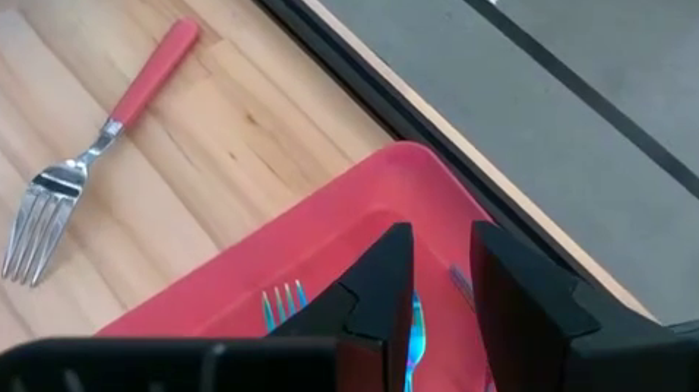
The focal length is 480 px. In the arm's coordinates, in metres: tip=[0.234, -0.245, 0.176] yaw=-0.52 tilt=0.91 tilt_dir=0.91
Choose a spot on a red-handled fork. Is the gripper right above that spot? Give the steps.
Red-handled fork: pixel (95, 151)
Going straight down, the gripper lands at: (364, 356)
Gap right in the picture ≈ -0.163 m
Gap up in the picture ≈ 0.102 m
Picture right, in the arm's axes = (cos(yaw), sin(yaw)) = (cos(-0.52), sin(-0.52)) = (0.868, -0.497)
Picture up, in the arm's axes = (-sin(yaw), cos(yaw)) = (0.497, 0.868)
Move = gap right × picture right + gap up × picture up = -0.163 × (0.868, -0.497) + 0.102 × (0.497, 0.868) = (-0.091, 0.170) m
Goal = tip + move = (0.234, -0.245) + (-0.091, 0.170) = (0.143, -0.075) m
Distance to move = √((-0.091)² + 0.170²) = 0.193 m
Lined up (within 0.02 m)? 0.193 ≥ 0.02, so no
